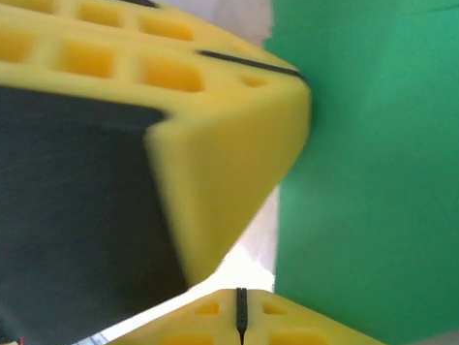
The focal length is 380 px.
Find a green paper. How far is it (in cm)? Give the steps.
Pixel: (416, 192)
Edges: (409, 17), (419, 339)
Apparent span = sqrt((419 - 409)^2 + (339 - 17)^2) = 322 px
Real span ≈ 6.1 cm
Depth = focal length * real span / apparent span = 380 * 6.1 / 322 = 7.2 cm
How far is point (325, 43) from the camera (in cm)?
7.4
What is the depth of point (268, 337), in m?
0.068
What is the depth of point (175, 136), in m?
0.046
